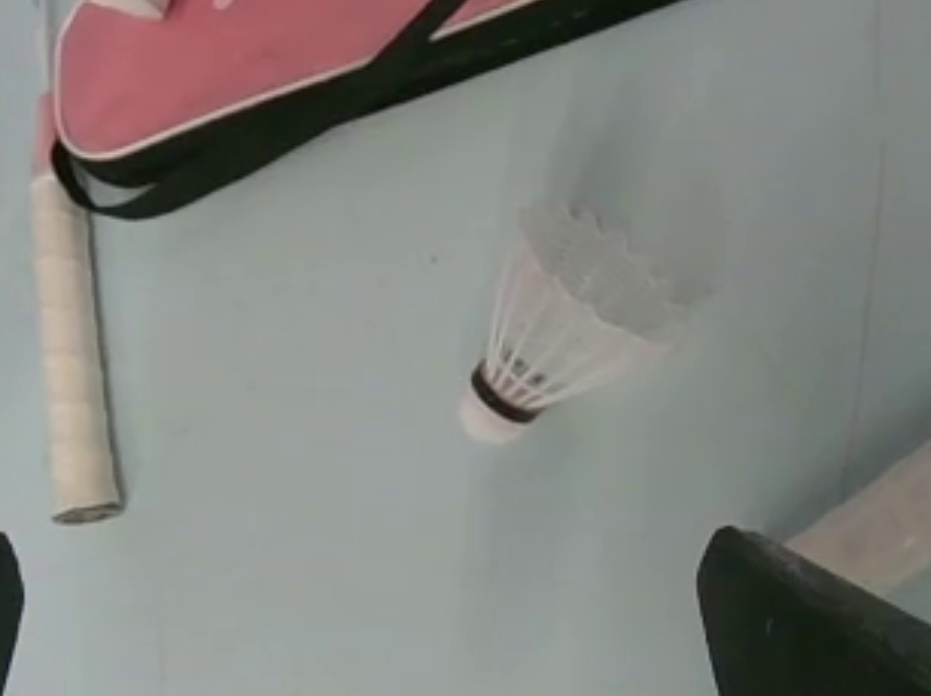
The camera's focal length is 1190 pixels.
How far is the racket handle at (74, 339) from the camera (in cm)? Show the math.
Physical size ≈ 15.3 cm
Endpoints: (63, 191), (88, 521)
Size in pixels = √((88 - 63)² + (521 - 191)²) = 331 px
Depth = focal length · physical size / size in pixels = 1190 · 15.3 / 331 = 55.0 cm
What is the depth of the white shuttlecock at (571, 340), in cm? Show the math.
Physical size ≈ 4.9 cm
Endpoints: (495, 315), (642, 364)
Size in pixels = √((642 - 495)² + (364 - 315)²) = 155 px
Depth = focal length · physical size / size in pixels = 1190 · 4.9 / 155 = 37.6 cm
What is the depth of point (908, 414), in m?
0.336
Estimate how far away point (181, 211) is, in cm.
51.9
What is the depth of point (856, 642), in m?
0.103
